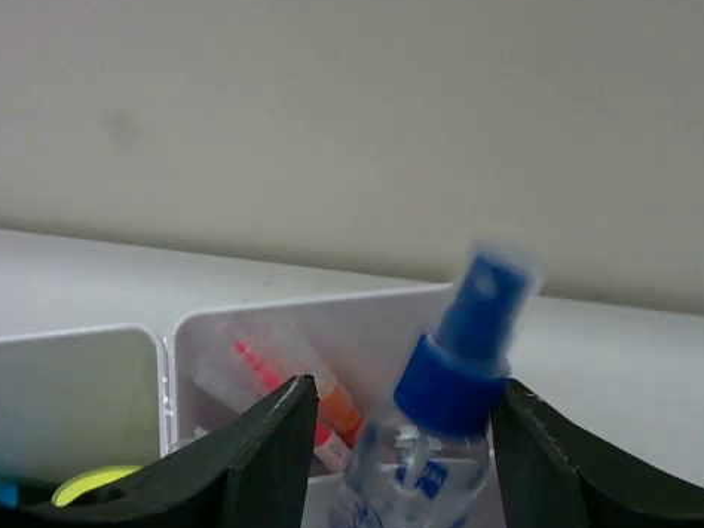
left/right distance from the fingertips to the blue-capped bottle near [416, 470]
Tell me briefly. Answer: Should be 4 mm to the right.
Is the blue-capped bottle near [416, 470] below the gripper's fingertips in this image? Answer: Yes.
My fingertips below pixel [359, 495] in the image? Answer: No.
